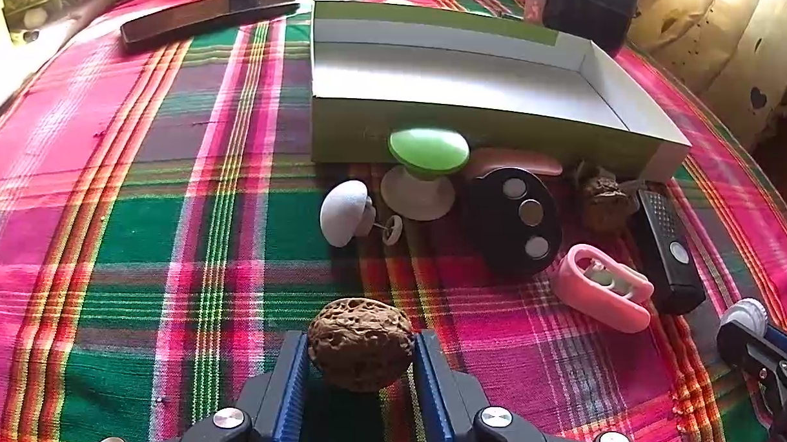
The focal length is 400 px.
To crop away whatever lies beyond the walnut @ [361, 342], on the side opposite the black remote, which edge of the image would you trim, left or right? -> left
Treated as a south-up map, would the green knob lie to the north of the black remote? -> no
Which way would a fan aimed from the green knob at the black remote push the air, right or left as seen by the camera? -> right
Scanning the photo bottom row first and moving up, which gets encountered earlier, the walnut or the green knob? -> the walnut
